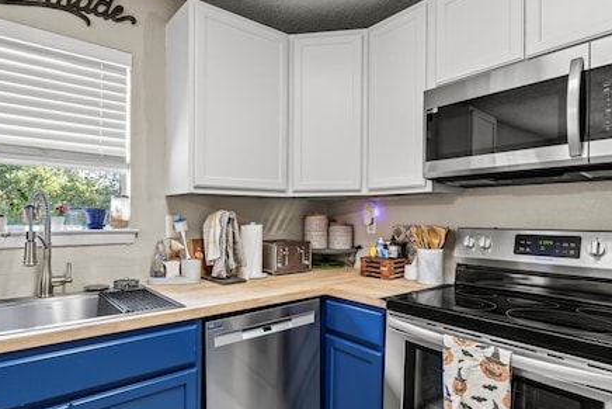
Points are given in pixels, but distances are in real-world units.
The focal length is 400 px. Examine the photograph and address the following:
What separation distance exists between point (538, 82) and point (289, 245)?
4.72 feet

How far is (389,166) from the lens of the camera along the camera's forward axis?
7.37ft

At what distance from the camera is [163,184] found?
2189 mm

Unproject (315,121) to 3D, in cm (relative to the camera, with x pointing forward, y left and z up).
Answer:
(242, -5, 49)

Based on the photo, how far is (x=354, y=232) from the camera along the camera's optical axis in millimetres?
2795

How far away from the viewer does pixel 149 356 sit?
1.41 meters

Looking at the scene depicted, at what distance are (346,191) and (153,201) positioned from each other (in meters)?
1.09

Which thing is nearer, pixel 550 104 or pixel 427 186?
pixel 550 104

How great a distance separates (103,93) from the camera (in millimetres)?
2009

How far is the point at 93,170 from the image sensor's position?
1.99m

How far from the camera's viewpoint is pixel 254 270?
2.27 metres

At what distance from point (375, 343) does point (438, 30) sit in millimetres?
1503

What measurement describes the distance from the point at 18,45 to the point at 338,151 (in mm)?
1667

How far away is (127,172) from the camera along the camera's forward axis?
2.08 metres

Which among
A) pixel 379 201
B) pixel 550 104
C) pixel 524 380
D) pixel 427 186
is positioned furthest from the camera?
pixel 379 201

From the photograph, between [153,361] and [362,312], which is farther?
[362,312]

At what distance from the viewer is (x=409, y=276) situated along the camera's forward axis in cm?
226

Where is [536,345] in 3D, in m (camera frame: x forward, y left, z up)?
(1.30, -0.71, -0.44)

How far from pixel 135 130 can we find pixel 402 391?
1.79 meters

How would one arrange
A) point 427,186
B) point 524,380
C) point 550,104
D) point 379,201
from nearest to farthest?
point 524,380, point 550,104, point 427,186, point 379,201

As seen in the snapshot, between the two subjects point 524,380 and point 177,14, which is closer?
point 524,380

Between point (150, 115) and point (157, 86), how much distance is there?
0.55ft

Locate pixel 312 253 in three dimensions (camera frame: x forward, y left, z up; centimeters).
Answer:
(274, -3, -33)
